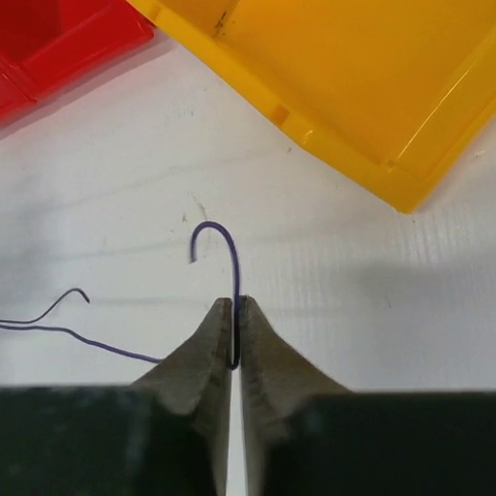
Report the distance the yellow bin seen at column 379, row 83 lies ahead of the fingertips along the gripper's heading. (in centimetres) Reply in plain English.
The remaining forward travel before the fingers are even with the yellow bin seen at column 379, row 83 is 13.7 centimetres.
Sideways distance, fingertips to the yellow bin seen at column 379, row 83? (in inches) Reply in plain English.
The lateral move that lines the hand up with the yellow bin seen at column 379, row 83 is 3.0 inches right.
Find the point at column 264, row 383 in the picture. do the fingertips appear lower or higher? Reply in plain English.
In the picture, the fingertips appear higher than the point at column 264, row 383.
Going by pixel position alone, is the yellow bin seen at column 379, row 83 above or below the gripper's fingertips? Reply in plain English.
In the picture, the yellow bin seen at column 379, row 83 is above the gripper's fingertips.
